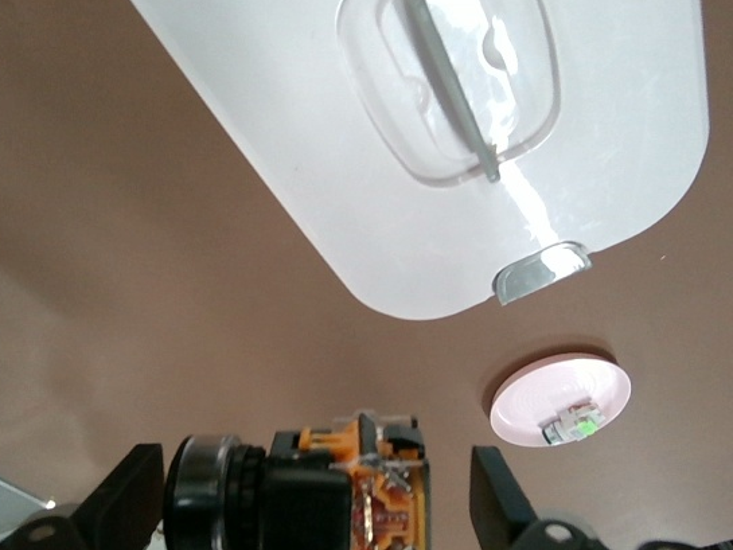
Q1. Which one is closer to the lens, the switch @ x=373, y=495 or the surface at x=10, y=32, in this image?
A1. the switch @ x=373, y=495

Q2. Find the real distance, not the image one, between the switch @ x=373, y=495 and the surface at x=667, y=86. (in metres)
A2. approximately 0.263 m

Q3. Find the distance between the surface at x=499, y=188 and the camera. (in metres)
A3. approximately 0.312 m

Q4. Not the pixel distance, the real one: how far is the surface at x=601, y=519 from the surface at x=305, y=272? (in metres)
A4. approximately 0.783 m

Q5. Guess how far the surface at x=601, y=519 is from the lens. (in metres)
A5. approximately 0.949 m

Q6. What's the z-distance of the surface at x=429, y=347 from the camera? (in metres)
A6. approximately 0.618 m

